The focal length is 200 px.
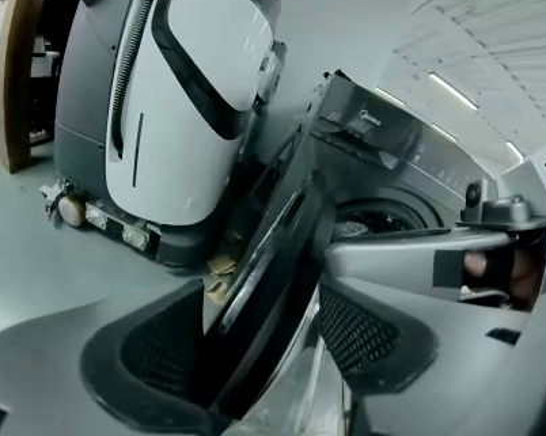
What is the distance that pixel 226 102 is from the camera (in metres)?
0.517

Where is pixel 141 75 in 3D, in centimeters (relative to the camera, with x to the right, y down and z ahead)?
(-35.1, -36.9, 40.0)

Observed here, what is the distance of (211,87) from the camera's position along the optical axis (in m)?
0.465

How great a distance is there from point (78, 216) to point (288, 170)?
87.1 centimetres

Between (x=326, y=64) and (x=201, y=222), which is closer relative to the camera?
(x=201, y=222)

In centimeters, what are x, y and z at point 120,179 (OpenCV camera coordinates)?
(-49.3, -10.7, 55.7)

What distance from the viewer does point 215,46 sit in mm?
405

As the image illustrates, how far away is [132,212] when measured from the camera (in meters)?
0.631

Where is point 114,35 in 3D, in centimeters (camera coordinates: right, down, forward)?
(-43.5, -48.0, 32.9)

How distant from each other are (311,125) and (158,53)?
1.451ft

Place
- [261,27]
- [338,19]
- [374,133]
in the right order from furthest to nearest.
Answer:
[338,19], [261,27], [374,133]

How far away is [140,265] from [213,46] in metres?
0.837

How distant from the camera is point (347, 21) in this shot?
1.179 m

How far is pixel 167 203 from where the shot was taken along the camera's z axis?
0.633 metres

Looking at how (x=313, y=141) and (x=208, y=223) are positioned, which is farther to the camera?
(x=208, y=223)

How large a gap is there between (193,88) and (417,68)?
15.065ft

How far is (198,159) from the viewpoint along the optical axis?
57.8cm

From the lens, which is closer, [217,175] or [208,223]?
[217,175]

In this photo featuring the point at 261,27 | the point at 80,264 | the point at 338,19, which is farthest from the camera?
the point at 338,19

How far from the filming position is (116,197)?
0.591m

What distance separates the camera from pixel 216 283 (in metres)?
0.855

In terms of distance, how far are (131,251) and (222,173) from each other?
0.524 m

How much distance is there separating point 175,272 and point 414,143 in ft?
3.011
